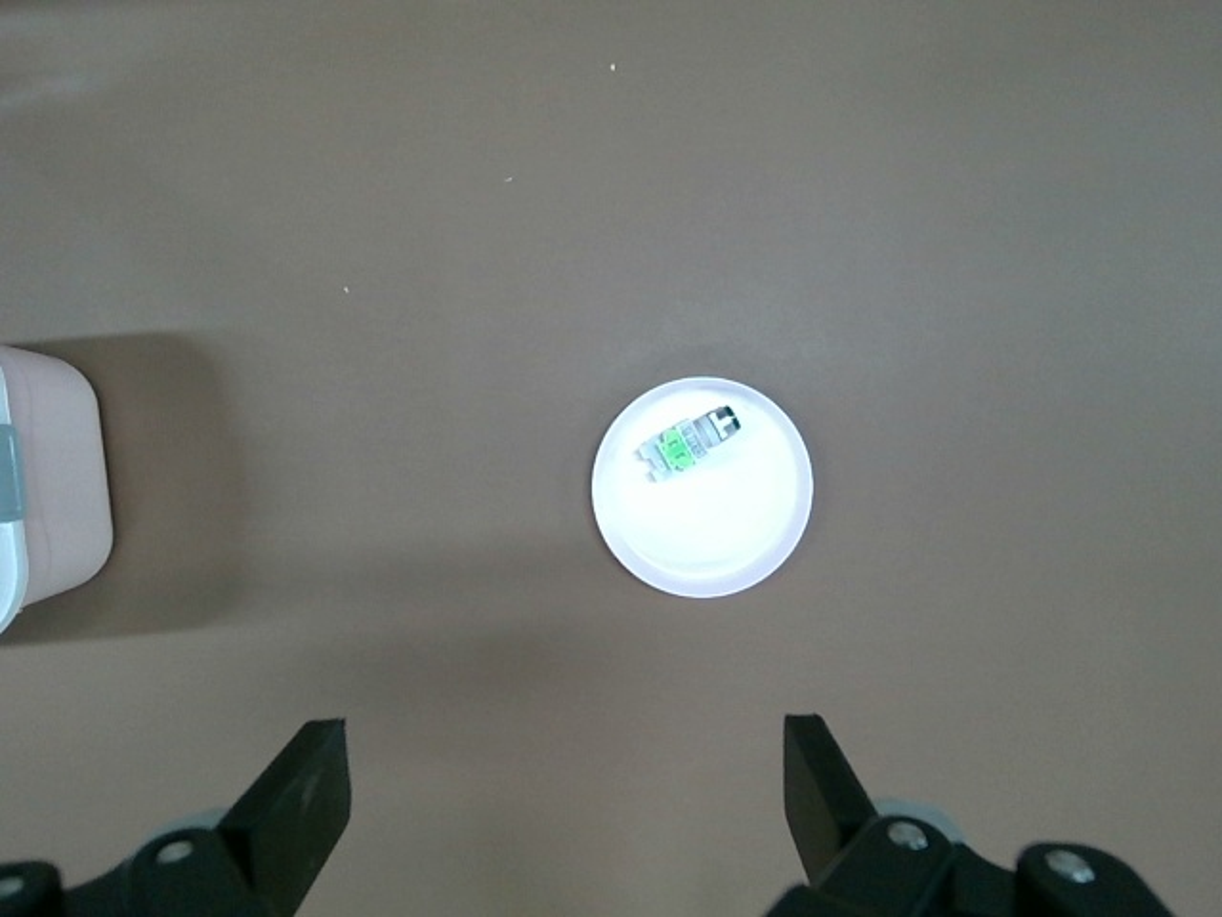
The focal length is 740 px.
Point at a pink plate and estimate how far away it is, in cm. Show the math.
Location: (707, 526)
Opposite edges: (592, 487), (812, 487)
Apparent size = 812 − 592 = 220 px
Real size ≈ 18.4 cm
Distance = focal length × real size ÷ apparent size = 740 × 18.4 ÷ 220 = 61.9 cm
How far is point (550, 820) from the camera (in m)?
0.646
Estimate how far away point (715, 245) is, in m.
0.625
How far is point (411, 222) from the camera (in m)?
0.623
